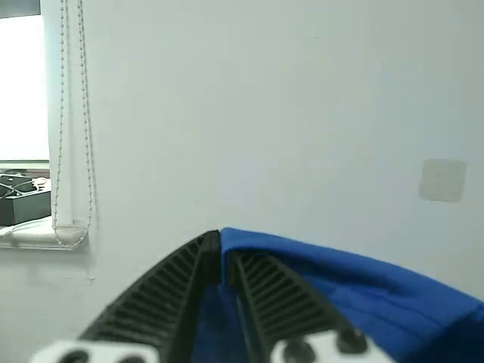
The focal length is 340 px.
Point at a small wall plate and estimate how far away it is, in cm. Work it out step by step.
Position in the image: (442, 180)
Edges: (421, 176), (464, 183)
Span in pixels = √((464 - 421)² + (183 - 176)²) = 44 px
True span ≈ 6.2 cm
Depth = focal length · true span / span in pixels = 340 · 6.2 / 44 = 47.9 cm
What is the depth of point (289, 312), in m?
0.09
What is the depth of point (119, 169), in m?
0.57
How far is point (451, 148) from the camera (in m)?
0.50
